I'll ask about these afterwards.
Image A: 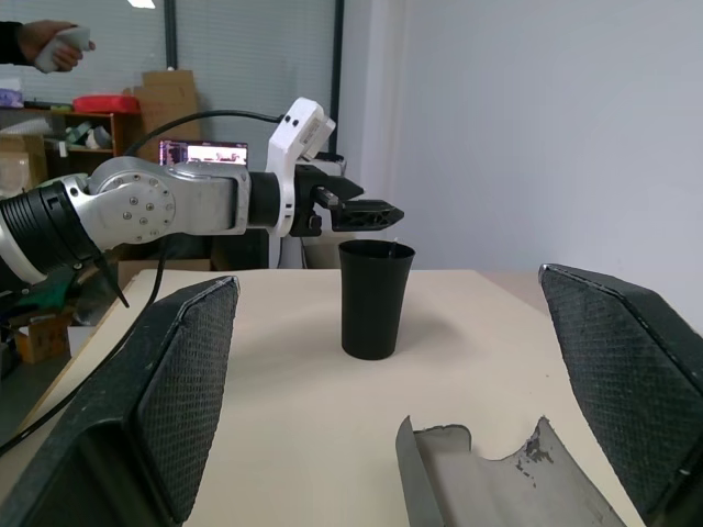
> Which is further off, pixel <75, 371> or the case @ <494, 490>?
I'd go with pixel <75, 371>.
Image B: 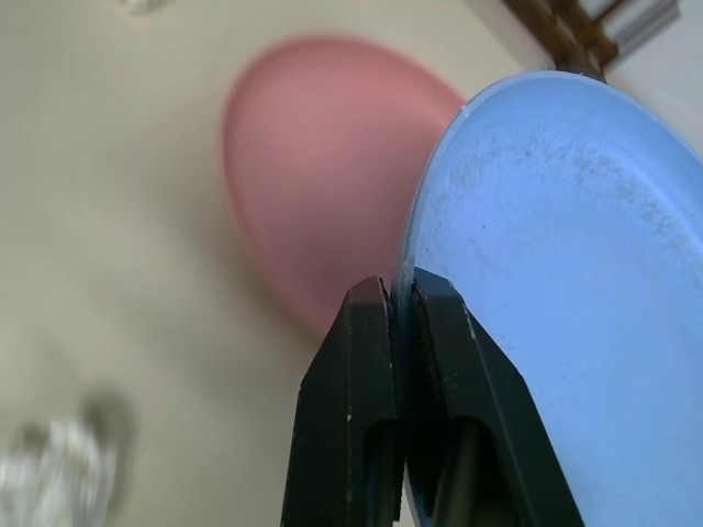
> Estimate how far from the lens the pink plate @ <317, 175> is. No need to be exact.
Close to 223 mm.
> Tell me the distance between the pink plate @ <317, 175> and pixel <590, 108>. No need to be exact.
It's about 123 mm.
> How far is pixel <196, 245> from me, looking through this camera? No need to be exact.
Roughly 182 mm from the viewpoint.
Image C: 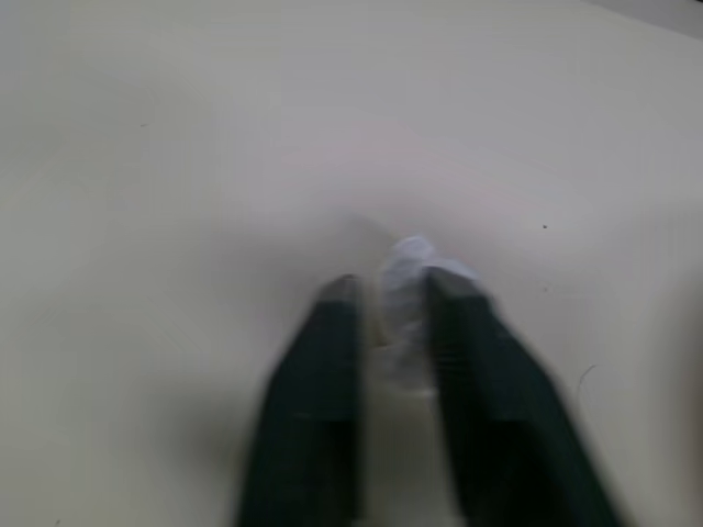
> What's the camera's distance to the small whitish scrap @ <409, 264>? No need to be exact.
It's about 104 mm away.
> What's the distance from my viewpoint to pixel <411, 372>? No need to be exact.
Roughly 92 mm from the viewpoint.
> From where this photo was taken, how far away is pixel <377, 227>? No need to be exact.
I'd estimate 131 mm.
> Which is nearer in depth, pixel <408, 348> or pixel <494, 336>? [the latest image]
Pixel <494, 336> is in front.
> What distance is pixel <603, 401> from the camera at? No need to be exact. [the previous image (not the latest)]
It's roughly 137 mm from the lens.
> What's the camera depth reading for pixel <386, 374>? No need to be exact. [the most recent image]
Approximately 91 mm.
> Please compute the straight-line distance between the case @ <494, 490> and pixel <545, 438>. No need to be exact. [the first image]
I get 52 mm.
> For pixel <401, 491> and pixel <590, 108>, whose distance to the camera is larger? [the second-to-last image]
It would be pixel <590, 108>.
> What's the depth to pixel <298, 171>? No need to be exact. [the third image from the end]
Maybe 371 mm.
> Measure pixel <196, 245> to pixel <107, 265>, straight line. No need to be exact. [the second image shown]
Best guess: 34 mm.
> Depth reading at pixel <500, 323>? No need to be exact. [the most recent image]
Maybe 76 mm.
